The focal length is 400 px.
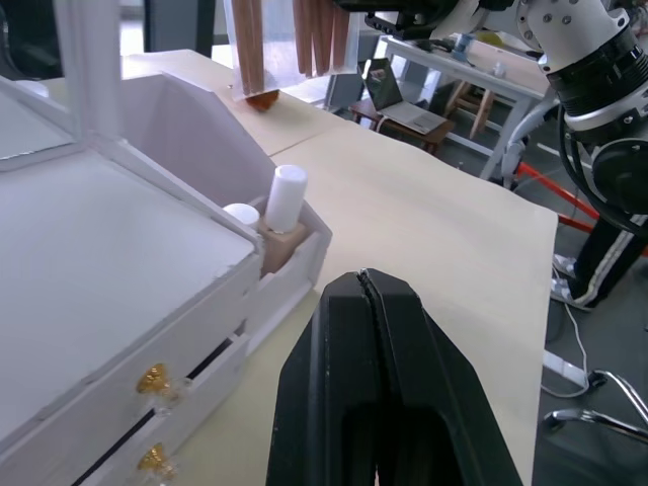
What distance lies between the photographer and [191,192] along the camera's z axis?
21.5cm

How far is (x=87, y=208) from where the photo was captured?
198mm

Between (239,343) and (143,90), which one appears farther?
(143,90)

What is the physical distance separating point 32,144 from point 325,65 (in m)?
0.18

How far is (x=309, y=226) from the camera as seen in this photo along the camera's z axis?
0.31 m

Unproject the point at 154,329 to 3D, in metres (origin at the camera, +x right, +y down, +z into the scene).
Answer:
(-0.067, 0.034, 0.155)

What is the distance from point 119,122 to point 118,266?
3.65 inches

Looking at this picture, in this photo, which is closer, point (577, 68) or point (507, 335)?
point (577, 68)

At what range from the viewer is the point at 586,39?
0.27 meters

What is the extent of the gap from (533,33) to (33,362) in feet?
1.14

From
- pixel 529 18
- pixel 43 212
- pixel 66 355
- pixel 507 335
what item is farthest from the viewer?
pixel 507 335

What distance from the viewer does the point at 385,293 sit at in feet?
0.25

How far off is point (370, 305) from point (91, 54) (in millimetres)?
202

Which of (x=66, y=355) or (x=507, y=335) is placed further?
(x=507, y=335)

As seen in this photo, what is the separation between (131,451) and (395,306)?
15.1 cm

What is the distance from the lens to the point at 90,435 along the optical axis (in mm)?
144

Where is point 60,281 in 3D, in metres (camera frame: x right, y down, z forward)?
(-0.107, 0.016, 0.160)

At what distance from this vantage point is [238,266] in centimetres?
19.7

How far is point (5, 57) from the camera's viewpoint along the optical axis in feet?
0.58

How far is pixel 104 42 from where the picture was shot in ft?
0.63

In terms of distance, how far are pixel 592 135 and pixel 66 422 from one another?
366 mm

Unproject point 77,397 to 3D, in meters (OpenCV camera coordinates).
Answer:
(-0.082, 0.052, 0.131)

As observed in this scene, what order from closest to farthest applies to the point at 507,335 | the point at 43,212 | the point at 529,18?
the point at 43,212 < the point at 529,18 < the point at 507,335
